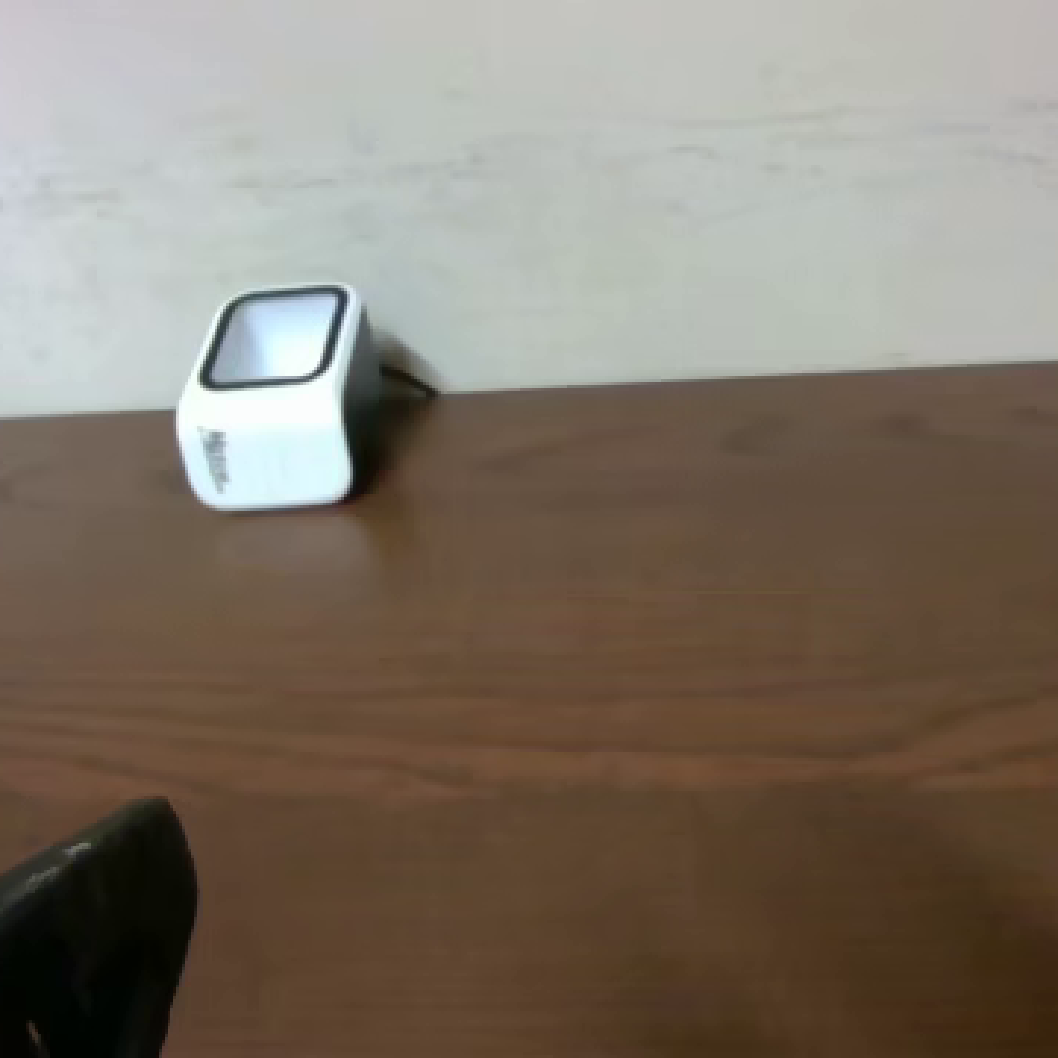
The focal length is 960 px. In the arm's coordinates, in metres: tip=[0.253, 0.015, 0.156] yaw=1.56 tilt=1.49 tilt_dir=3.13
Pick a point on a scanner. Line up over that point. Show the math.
Scanner: pixel (274, 398)
Spot straight below the gripper: below the picture
Offset right in the picture: about -0.199 m
Offset up in the picture: about 0.384 m
Picture right, in the arm's axes = (cos(yaw), sin(yaw)) = (cos(1.56), sin(1.56)) = (0.011, 1.000)
Picture up, in the arm's axes = (-sin(yaw), cos(yaw)) = (-1.000, 0.011)
Move = offset right * picture right + offset up * picture up = -0.199 * (0.011, 1.000) + 0.384 * (-1.000, 0.011) = (-0.386, -0.195) m
Goal = tip + move = (0.253, 0.015) + (-0.386, -0.195) = (-0.133, -0.180) m
Distance to move = sqrt((-0.386)^2 + (-0.195)^2) = 0.432 m
Lined up before the move (within 0.02 m)? 0.432 >= 0.02, so no
